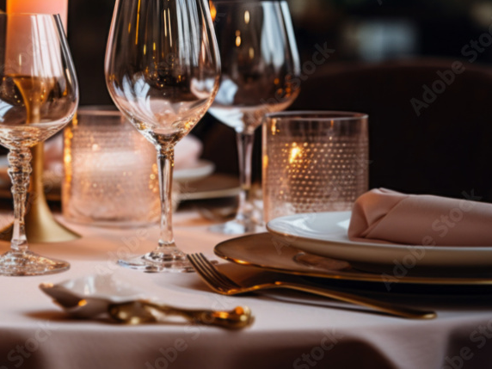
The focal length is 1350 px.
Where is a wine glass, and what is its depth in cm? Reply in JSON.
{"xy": [163, 88], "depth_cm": 103.6}
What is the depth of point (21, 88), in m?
1.027
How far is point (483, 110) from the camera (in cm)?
159.0
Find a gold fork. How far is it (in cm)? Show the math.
Pixel: (349, 298)
Endpoints: (191, 264), (435, 316)
Span in pixels = √((435 − 191)² + (316 − 264)²) = 249 px
Actual span ≈ 17.6 cm
Depth = focal length × actual span / span in pixels = 1350 × 17.6 / 249 = 95.4 cm
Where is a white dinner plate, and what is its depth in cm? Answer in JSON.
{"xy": [178, 173], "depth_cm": 137.6}
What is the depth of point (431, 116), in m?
1.655
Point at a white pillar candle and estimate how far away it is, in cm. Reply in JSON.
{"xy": [33, 2], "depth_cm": 119.5}
